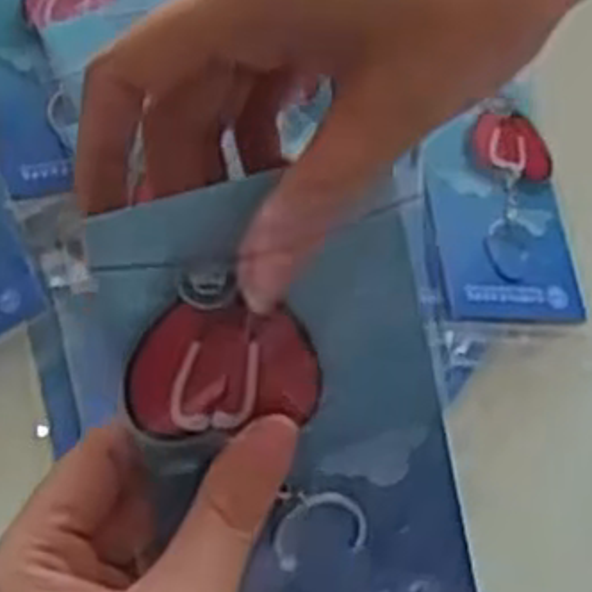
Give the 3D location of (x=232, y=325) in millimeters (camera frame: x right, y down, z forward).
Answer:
(-16, 7, 316)

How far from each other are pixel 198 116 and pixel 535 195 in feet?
1.191

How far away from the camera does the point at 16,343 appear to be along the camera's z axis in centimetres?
58.8

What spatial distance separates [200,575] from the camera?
0.984 feet

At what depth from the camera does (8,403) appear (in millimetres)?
588

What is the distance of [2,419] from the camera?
586mm

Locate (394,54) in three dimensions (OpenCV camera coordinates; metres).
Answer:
(0.024, -0.058, 0.297)

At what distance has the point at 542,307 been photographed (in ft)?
2.086

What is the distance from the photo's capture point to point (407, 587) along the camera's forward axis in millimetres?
354

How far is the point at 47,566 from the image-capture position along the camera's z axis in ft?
0.995

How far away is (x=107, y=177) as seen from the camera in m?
0.317

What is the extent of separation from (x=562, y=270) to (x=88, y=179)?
381 millimetres

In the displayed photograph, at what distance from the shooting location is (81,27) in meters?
0.606

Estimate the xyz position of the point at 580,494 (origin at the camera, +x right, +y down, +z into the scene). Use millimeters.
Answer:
(133, 92, 627)
